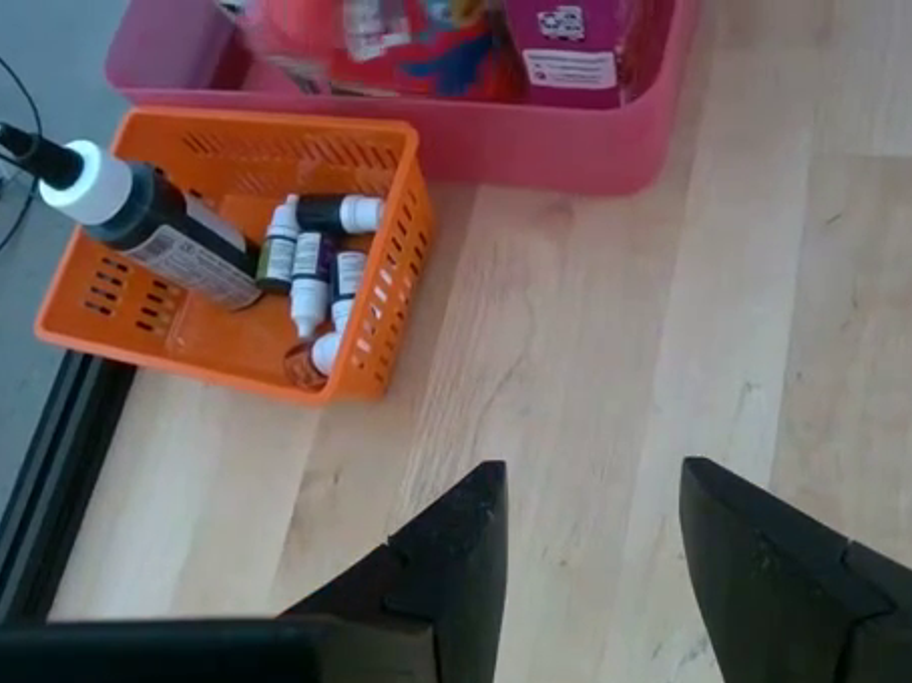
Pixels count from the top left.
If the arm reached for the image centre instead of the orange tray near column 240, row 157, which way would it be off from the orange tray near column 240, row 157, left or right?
right

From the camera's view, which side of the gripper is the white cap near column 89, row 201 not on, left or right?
right

